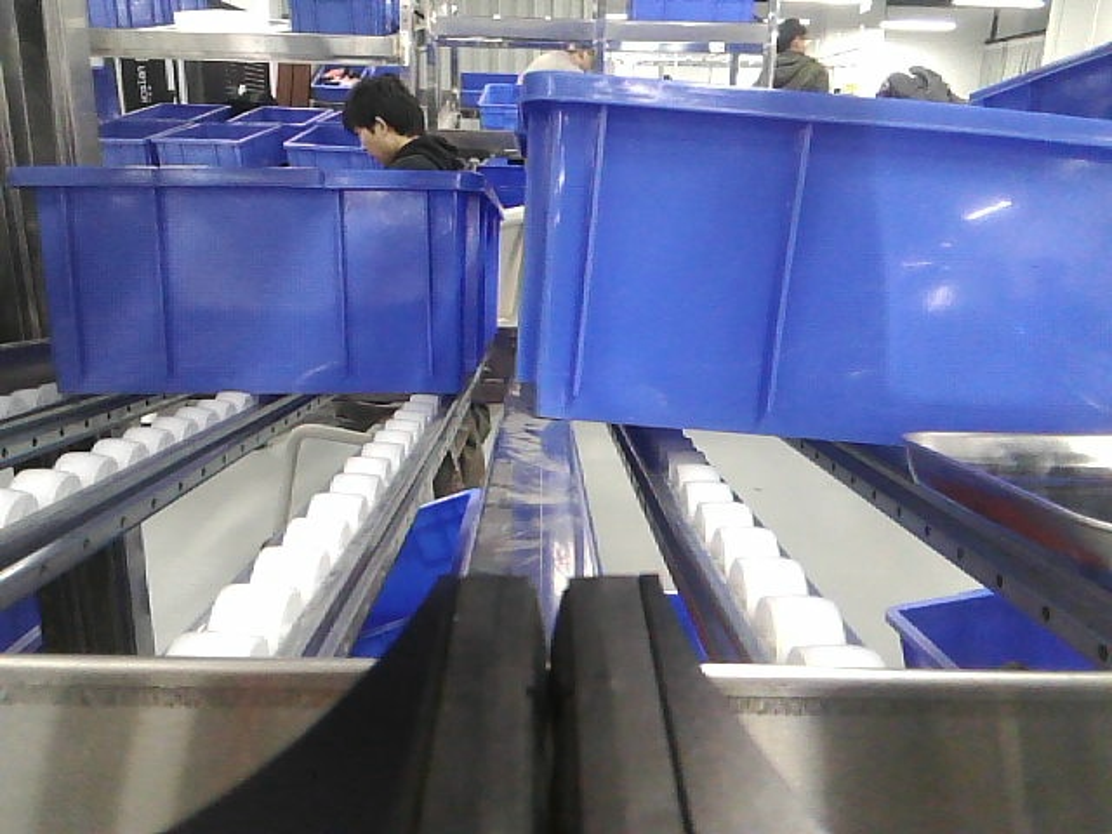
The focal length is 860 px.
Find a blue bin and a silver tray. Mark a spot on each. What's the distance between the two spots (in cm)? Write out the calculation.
Blue bin: at (852, 270), depth ≈ 44.2 cm
Silver tray: at (1048, 464), depth ≈ 40.4 cm
Offset across the image ≈ 12.4 cm
Depth offset = 44.2 − 40.4 = 3.8 cm
Straight-line distance = √(offset across the image² + depth offset²) = √(12.4² + 3.8²) = 13.0 cm
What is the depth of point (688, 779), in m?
0.07
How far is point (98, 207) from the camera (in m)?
0.65
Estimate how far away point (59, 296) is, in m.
0.66
